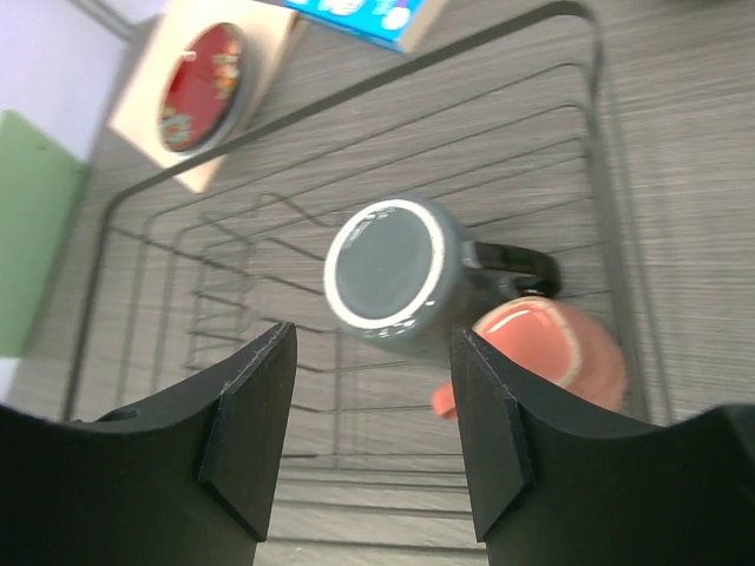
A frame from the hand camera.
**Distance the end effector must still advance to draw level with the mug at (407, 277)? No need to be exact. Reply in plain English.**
68 millimeters.

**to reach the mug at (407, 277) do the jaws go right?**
Yep

